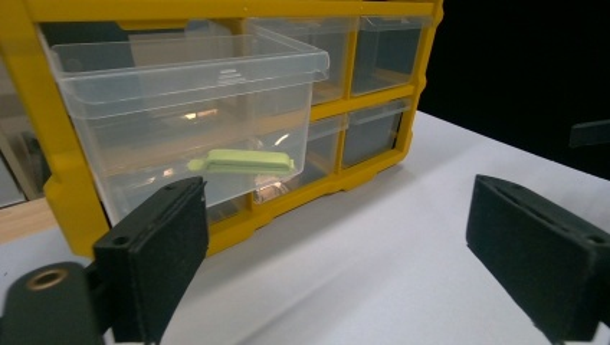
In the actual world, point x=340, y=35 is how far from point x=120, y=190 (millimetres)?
approx. 233 mm
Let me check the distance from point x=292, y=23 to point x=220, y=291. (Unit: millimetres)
approx. 230 mm
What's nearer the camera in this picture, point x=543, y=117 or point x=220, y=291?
point x=220, y=291
